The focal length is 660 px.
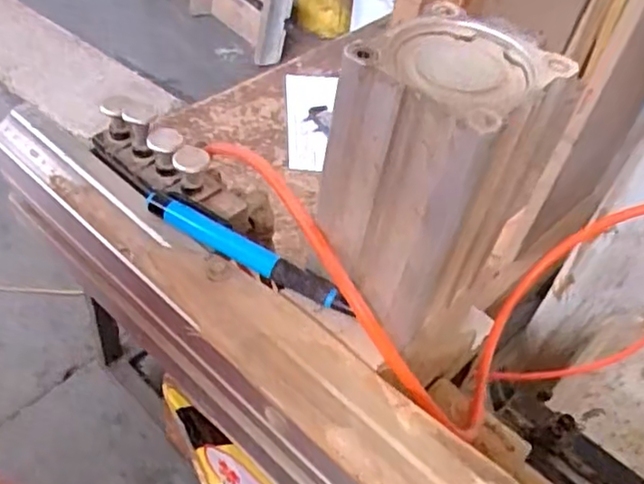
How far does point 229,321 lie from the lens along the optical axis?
0.981 ft

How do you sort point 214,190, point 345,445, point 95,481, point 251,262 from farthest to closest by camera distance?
point 95,481 → point 214,190 → point 251,262 → point 345,445

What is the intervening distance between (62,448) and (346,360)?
136.9 centimetres

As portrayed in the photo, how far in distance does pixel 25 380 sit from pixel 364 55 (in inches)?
55.63

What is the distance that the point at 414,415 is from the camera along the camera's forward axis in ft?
0.92

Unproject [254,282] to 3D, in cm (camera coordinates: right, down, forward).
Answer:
(-3.2, 1.9, 31.2)

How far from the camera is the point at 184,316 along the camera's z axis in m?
0.31

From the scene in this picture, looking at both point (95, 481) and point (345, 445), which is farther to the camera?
point (95, 481)

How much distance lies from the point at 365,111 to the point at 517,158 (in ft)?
0.22

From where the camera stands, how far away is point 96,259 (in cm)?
35.5

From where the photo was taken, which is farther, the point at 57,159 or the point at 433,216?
the point at 57,159

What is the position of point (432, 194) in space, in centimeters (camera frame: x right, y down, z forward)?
(4.1, -1.8, 25.4)

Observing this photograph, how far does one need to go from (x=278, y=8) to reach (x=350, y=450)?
6.852 feet

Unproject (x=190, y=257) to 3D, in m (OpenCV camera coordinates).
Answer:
(-0.064, 0.008, 0.315)

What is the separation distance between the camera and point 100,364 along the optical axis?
147.5 cm

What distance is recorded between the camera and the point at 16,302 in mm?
1555

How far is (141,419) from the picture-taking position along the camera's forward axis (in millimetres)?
1433

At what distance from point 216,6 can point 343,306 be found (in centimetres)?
223.6

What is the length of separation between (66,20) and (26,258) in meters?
0.92

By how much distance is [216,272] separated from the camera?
12.31 inches

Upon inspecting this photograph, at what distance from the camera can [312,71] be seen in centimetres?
137.6

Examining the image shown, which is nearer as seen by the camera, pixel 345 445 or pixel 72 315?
pixel 345 445

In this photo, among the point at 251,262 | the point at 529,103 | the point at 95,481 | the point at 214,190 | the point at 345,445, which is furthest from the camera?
the point at 95,481
